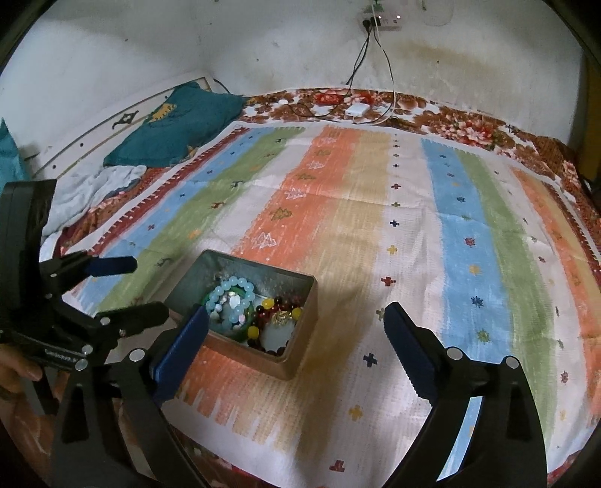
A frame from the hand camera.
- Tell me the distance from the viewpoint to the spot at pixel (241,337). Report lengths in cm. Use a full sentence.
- Relative to the camera, the spot at pixel (241,337) sits at a depth of 24.2 cm.
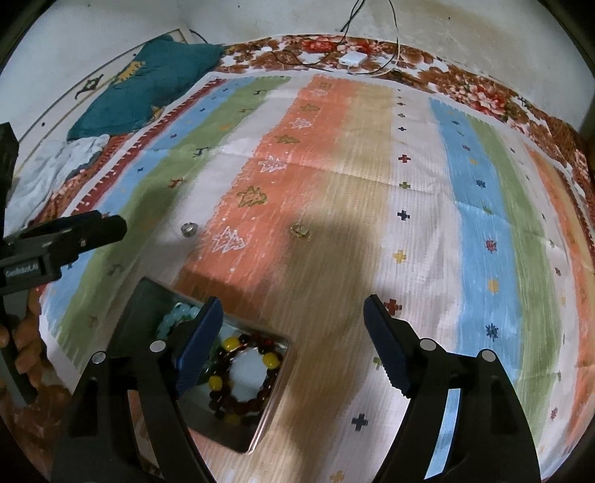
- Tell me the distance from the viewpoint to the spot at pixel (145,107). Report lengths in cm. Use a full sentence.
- Relative to the camera, the spot at pixel (145,107) sits at a depth of 44.5 cm.
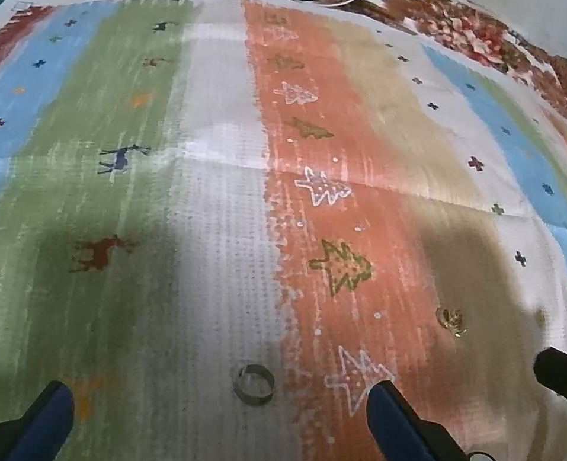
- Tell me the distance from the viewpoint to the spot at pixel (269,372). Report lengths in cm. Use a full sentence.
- Relative to the camera, the spot at pixel (269,372) sits at a depth of 16.8 cm.
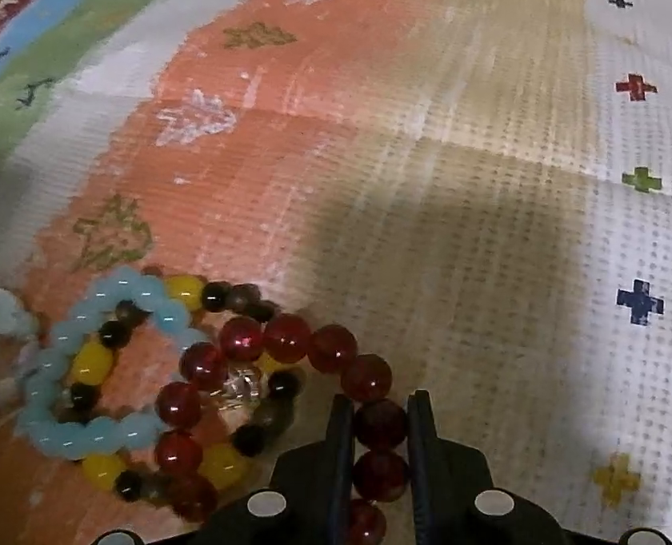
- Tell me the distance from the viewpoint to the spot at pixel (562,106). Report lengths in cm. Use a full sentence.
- Relative to the camera, the spot at pixel (562,106) sits at a depth of 18.6 cm.
